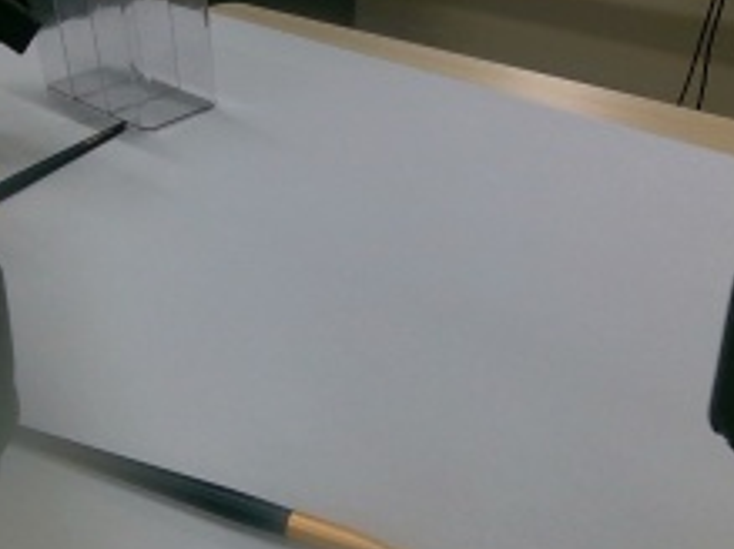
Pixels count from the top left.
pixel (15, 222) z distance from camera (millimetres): 347
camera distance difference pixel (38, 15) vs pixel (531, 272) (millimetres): 129
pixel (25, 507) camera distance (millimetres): 215
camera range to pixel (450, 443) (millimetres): 243
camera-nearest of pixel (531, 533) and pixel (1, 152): pixel (531, 533)
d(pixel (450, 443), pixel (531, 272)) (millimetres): 106
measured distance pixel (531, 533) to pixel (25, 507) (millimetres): 151
